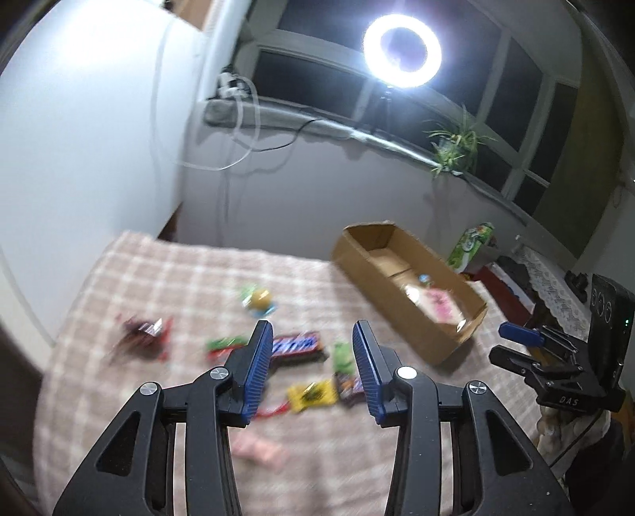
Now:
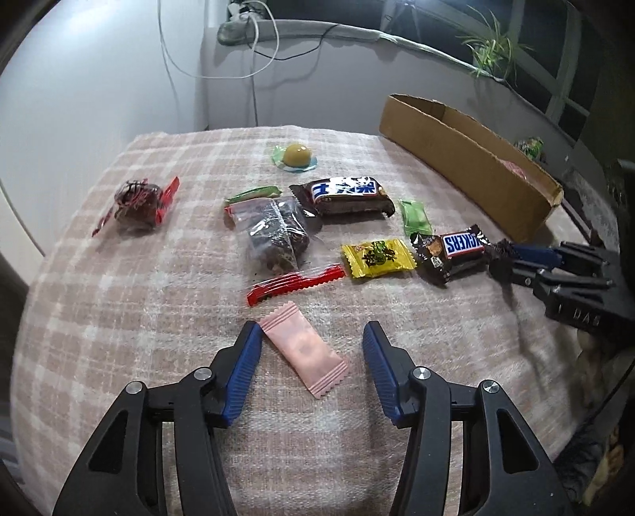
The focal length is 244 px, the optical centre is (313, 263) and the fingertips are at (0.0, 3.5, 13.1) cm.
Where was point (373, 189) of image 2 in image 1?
[312, 344]
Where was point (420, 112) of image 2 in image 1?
[364, 257]
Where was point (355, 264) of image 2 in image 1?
[296, 402]
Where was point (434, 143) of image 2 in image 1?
[373, 281]
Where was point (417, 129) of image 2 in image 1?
[361, 268]
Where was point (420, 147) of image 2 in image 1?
[362, 281]
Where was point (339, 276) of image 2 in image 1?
[285, 410]
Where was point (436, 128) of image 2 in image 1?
[375, 273]
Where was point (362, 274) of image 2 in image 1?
[300, 407]
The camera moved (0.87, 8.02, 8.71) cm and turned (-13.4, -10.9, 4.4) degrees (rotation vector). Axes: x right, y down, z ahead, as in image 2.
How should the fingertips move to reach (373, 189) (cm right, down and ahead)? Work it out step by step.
Same point in image 1: (312, 344)
Lens distortion: too large to triangulate
Depth by eye ≈ 17.5 cm
Right of the camera ≈ 4.6 cm
Down from the camera ≈ -5.6 cm
From the fingertips = (right, down, depth) - fingertips = (4.6, -5.6, 17.5) - (0.0, 3.5, 13.1) = (4.6, -9.1, 4.4) cm
If I closed now, would that point be between the fingertips? no
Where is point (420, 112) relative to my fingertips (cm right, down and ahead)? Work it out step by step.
Same point in image 1: (364, 257)
Lens distortion: too large to triangulate
Depth by eye ≈ 22.5 cm
Right of the camera ≈ 12.5 cm
Down from the camera ≈ -17.6 cm
From the fingertips = (right, down, depth) - fingertips = (12.5, -17.6, 22.5) - (0.0, 3.5, 13.1) = (12.5, -21.1, 9.4) cm
If I closed now, would that point be between the fingertips? no
